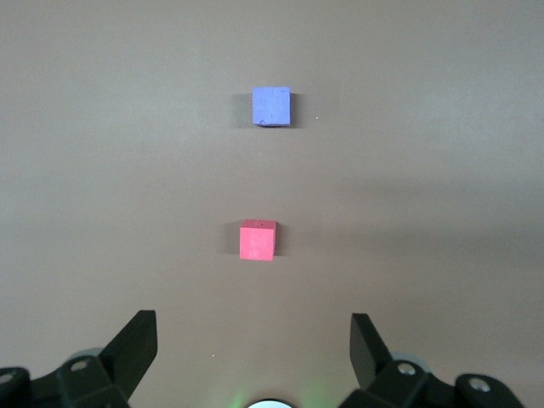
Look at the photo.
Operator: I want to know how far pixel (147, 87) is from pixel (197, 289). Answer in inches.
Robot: Close to 15.7 inches.
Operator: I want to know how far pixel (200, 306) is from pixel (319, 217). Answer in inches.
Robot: Close to 12.1 inches.
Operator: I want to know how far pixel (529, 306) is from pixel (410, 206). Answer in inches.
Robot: Close to 12.4 inches.
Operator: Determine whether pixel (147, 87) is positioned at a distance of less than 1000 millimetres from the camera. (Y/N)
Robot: Y.
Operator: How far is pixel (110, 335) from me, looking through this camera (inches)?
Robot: 27.7 inches, roughly.
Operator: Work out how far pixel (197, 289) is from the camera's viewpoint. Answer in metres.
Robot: Looks like 0.672 metres.
